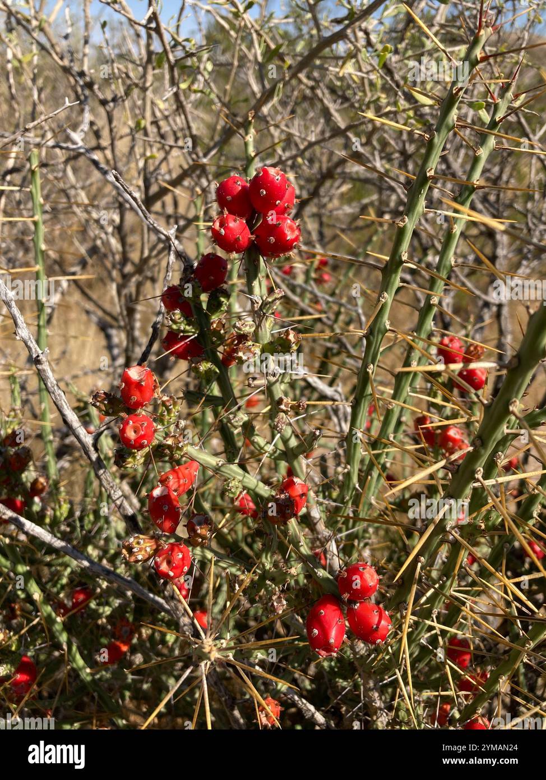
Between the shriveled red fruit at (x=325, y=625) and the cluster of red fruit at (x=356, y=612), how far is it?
0.4 in
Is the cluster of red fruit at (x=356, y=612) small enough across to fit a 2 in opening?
Yep
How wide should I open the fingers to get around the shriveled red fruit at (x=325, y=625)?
0.4 in
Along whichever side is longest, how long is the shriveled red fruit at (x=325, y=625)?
0.7 in
